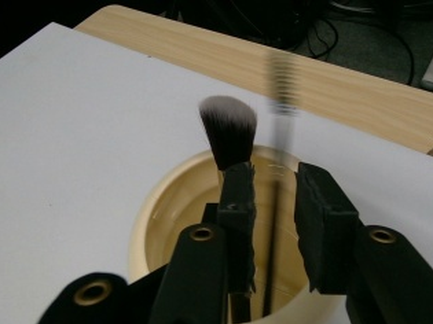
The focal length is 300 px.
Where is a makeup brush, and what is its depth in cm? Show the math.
Position in the image: (229, 129)
Endpoints: (208, 136), (256, 119)
Size in the image = sqrt((256 - 208)^2 + (136 - 119)^2) = 51 px
Real size: about 2.3 cm
Depth = focal length * real size / size in the image = 300 * 2.3 / 51 = 13.5 cm
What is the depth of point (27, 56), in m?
0.404
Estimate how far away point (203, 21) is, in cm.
135.6
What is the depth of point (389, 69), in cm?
127.7
